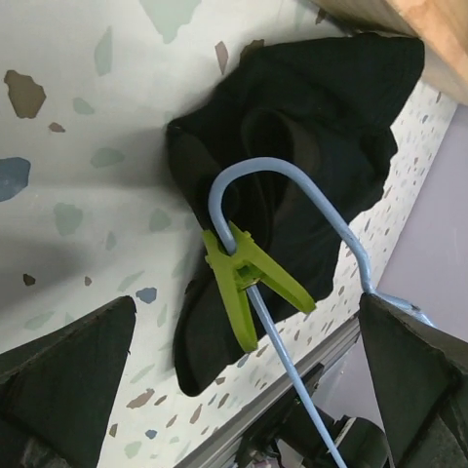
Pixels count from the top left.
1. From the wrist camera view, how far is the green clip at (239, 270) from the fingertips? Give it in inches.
0.7 inches
